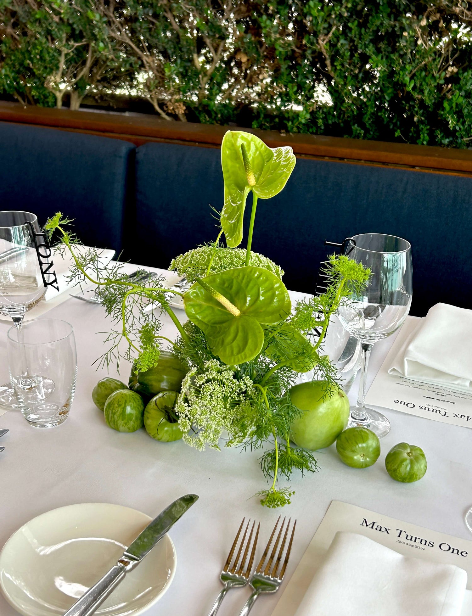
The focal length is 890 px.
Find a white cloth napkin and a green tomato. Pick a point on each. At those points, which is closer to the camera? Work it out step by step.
White cloth napkin: at (66, 268), depth ≈ 127.1 cm
Green tomato: at (318, 414), depth ≈ 86.0 cm
Compare the depths: 86.0 < 127.1
Answer: green tomato
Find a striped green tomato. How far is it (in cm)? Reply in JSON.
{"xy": [124, 411], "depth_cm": 89.9}
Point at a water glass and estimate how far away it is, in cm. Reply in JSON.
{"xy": [42, 370], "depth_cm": 87.7}
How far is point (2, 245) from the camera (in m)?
0.972
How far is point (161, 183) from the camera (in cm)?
173.9
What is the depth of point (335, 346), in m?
0.973
